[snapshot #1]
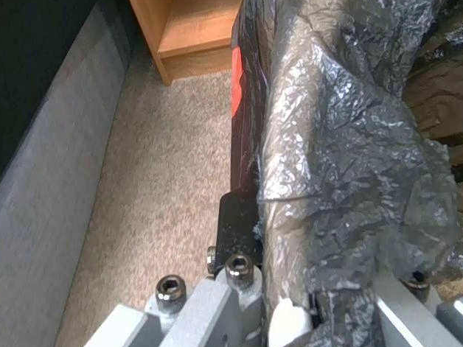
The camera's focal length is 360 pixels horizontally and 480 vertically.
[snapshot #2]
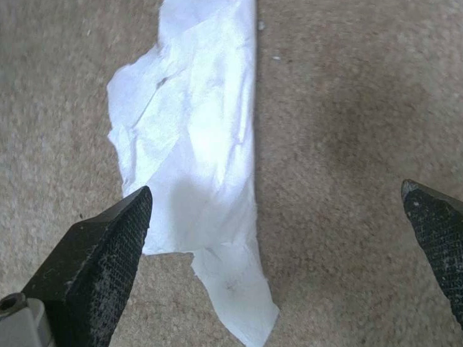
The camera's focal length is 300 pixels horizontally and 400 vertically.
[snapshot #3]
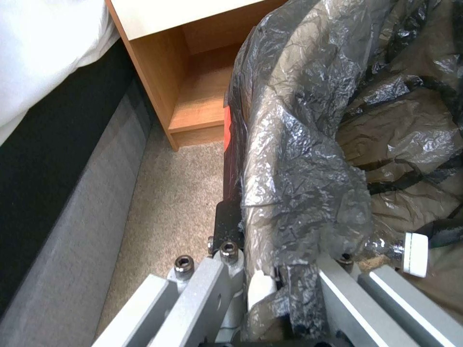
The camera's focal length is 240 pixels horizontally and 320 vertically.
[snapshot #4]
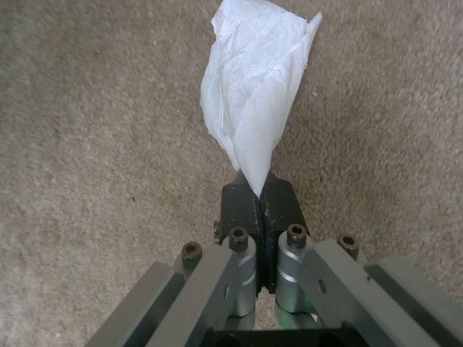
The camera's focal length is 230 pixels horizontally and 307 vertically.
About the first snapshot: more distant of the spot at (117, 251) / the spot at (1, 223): spot at (117, 251)
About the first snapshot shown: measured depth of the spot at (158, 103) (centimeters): 75.5
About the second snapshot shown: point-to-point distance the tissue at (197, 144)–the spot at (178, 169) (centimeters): 1.5
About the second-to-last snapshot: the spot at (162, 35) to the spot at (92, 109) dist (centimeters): 27.1
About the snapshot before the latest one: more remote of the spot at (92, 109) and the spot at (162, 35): spot at (162, 35)
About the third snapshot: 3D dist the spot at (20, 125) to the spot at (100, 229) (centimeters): 23.4
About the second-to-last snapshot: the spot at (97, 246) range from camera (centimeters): 51.9
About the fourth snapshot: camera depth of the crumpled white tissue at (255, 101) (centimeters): 12.1
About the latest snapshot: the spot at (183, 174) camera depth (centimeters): 15.0
